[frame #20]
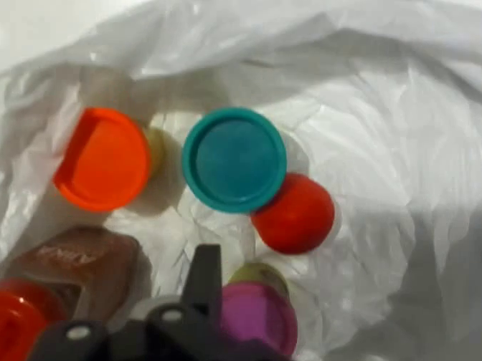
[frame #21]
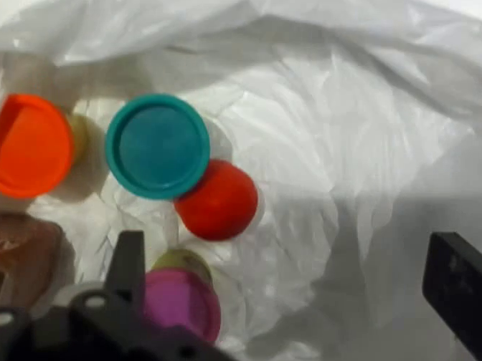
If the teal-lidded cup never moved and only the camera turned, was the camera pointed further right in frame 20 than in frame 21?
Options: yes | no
no
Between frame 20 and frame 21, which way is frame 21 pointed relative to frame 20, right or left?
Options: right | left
right
